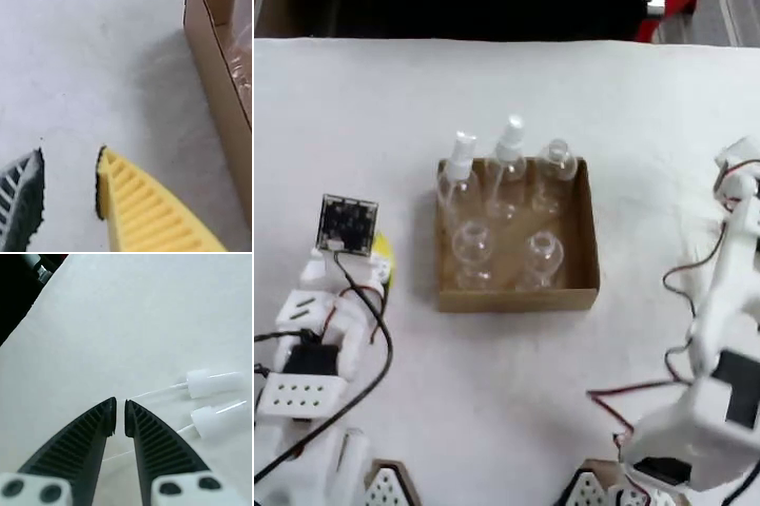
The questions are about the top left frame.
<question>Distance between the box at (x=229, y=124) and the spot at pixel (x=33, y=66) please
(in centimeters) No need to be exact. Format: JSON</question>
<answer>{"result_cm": 11}</answer>
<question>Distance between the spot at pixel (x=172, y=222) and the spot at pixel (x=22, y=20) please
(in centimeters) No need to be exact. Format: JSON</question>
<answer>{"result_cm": 18}</answer>
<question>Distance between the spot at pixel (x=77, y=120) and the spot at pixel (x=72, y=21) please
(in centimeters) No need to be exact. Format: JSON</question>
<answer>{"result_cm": 7}</answer>
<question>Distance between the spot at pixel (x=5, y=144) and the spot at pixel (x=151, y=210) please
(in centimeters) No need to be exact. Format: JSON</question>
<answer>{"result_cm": 12}</answer>
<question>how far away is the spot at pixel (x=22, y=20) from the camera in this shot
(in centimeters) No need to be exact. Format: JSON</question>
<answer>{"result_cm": 26}</answer>
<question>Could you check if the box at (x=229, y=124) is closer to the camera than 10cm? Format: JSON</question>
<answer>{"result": false}</answer>
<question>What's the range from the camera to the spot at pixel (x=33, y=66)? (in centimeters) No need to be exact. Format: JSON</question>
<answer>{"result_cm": 24}</answer>
